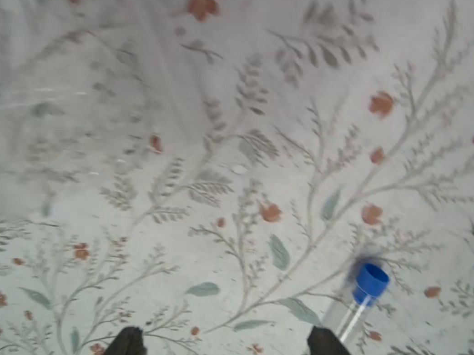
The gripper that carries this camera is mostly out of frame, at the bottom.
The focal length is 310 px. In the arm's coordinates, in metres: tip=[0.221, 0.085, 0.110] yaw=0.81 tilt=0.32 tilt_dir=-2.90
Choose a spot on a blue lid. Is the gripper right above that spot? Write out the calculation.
Blue lid: pixel (374, 280)
Going straight down, the gripper lands at: (267, 212)
Error right in the picture: about 0.061 m
Error up in the picture: about -0.026 m
Picture right, in the arm's axes = (cos(yaw), sin(yaw)) = (cos(0.81), sin(0.81)) = (0.689, 0.724)
Picture up, in the arm's axes = (-sin(yaw), cos(yaw)) = (-0.724, 0.689)
Move = error right * picture right + error up * picture up = 0.061 * (0.689, 0.724) + (-0.026) * (-0.724, 0.689) = (0.061, 0.026) m
New position = tip + move = (0.221, 0.085) + (0.061, 0.026) = (0.282, 0.111) m
Distance to move = sqrt(0.061^2 + 0.026^2) = 0.066 m
Lined up (within 0.02 m)? 0.066 >= 0.02, so no
